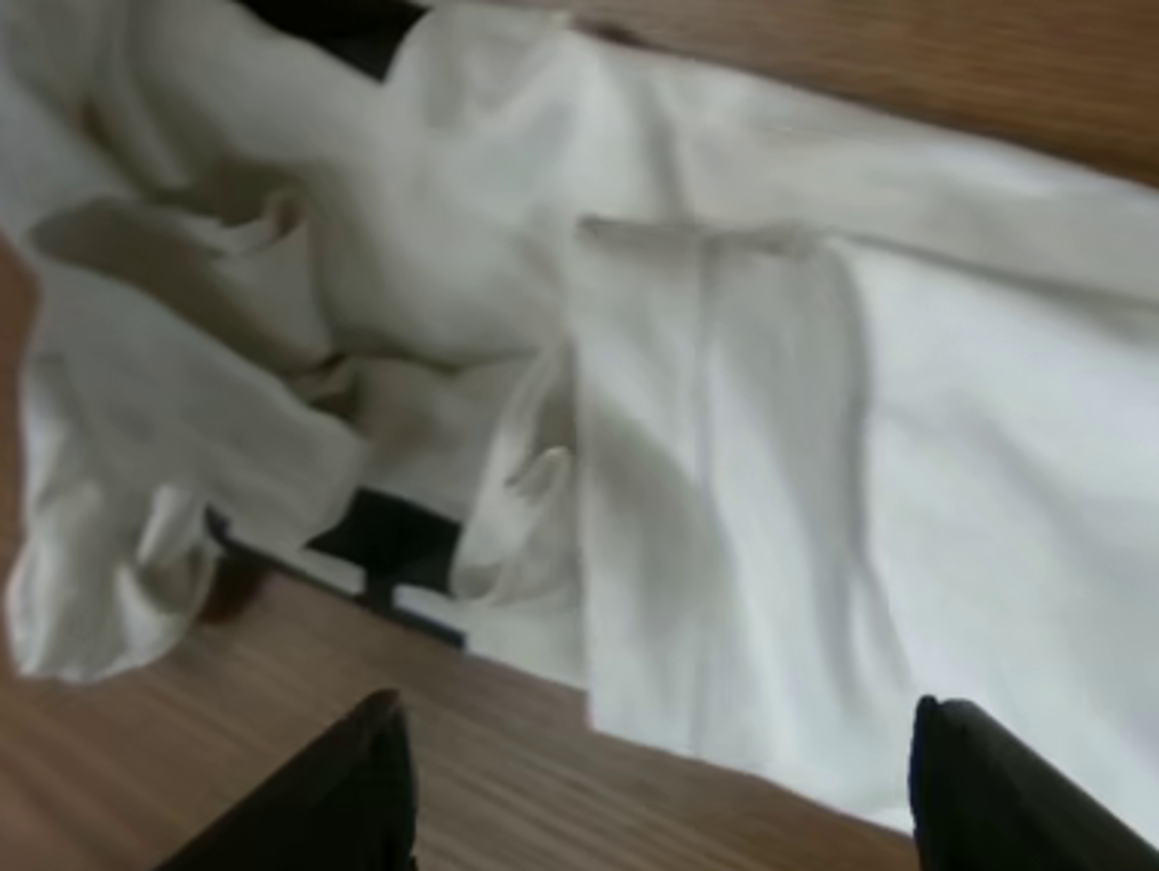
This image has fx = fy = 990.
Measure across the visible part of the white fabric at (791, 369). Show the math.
True size ≈ 14.0 cm
Edges: (713, 760), (844, 109)
Size in the image = √((844 - 713)² + (760 - 109)²) = 664 px
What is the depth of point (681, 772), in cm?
25.0
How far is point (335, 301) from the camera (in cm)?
23.9
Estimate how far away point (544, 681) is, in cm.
26.3
